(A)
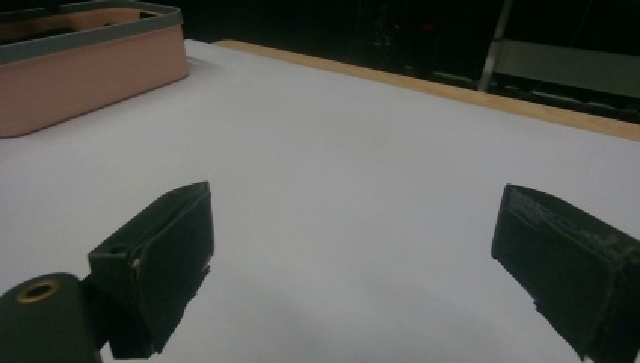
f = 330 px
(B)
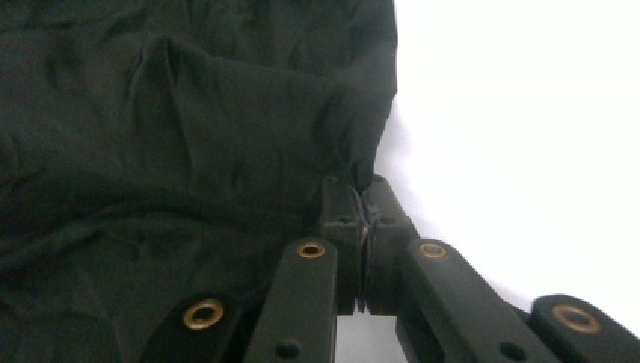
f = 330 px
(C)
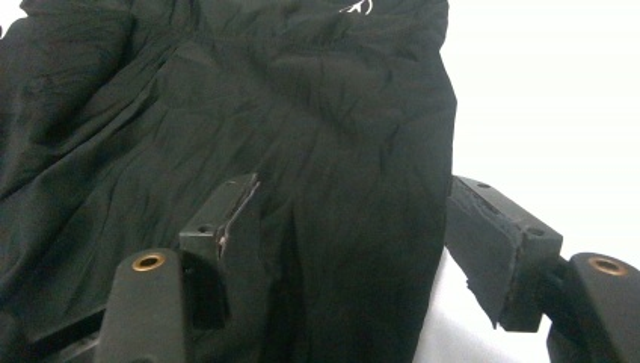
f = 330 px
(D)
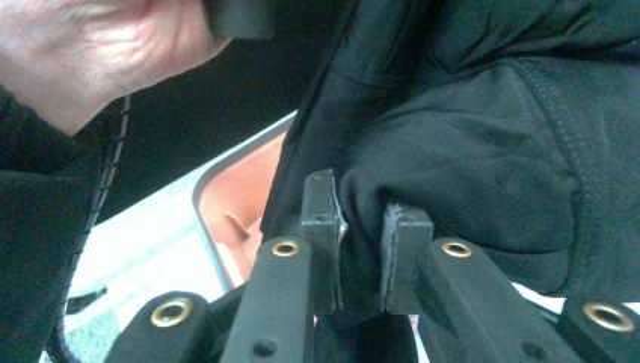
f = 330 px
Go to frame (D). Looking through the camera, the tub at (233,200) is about 31.0 cm away.
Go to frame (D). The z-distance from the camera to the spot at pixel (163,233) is 117.2 cm.
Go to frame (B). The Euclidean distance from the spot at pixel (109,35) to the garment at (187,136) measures 8.5 cm.
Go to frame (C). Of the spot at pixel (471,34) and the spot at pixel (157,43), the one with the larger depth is the spot at pixel (157,43).
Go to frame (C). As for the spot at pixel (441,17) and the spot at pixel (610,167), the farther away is the spot at pixel (441,17).
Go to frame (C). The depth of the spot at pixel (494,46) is 20.4 cm.
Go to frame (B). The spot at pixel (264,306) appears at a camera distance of 5.5 cm.
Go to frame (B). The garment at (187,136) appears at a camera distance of 16.6 cm.
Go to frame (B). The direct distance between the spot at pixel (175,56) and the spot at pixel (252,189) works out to 8.4 cm.
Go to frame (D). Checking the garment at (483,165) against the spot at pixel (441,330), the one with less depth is the spot at pixel (441,330).
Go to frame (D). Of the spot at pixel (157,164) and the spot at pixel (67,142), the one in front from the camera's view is the spot at pixel (67,142).
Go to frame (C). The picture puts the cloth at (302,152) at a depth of 19.4 cm.
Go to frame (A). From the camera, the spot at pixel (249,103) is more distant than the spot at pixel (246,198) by 14.5 cm.
